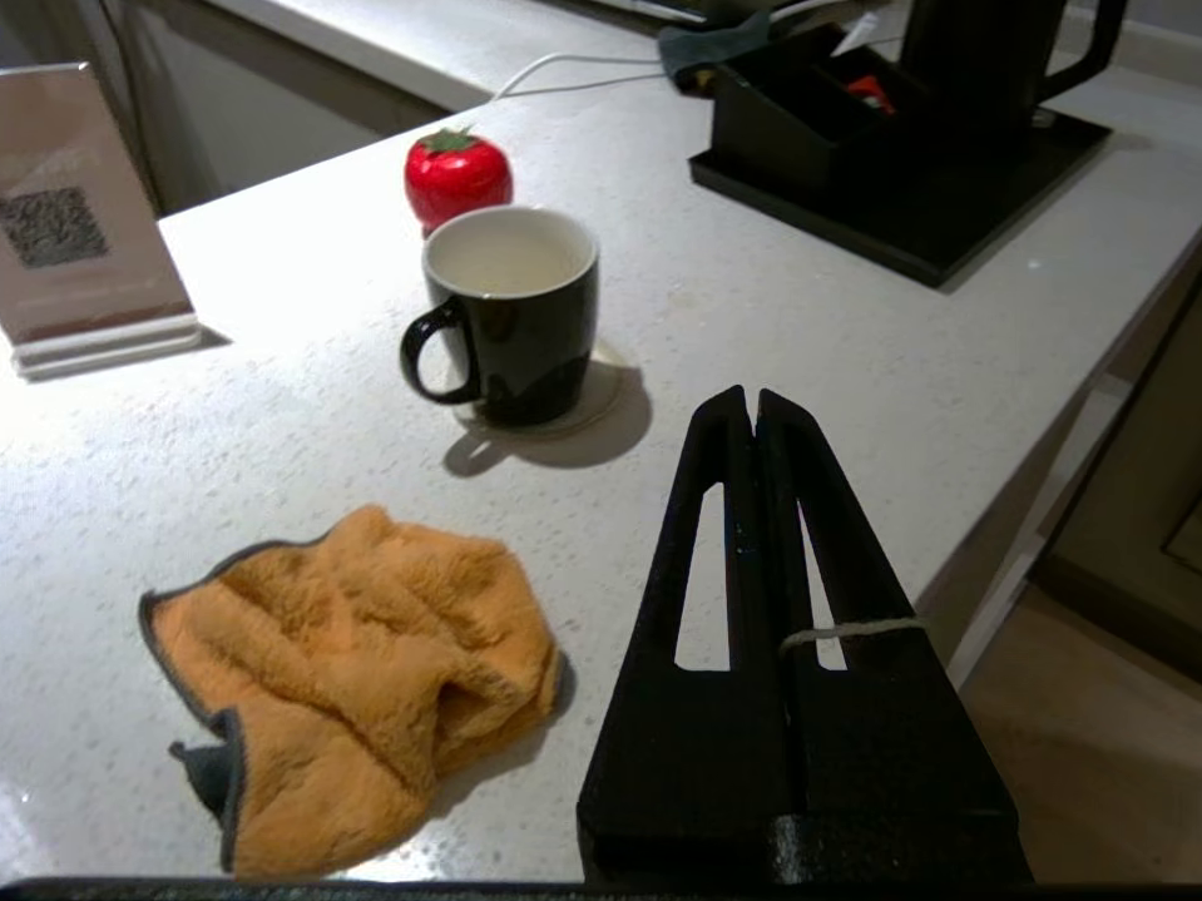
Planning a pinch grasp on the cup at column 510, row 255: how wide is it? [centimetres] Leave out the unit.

8.6

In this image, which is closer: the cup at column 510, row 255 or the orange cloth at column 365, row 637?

orange cloth

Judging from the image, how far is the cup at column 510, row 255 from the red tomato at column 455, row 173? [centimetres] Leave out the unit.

15.5

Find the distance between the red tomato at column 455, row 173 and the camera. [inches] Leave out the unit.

21.8

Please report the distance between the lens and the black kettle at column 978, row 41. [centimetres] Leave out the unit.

67.3

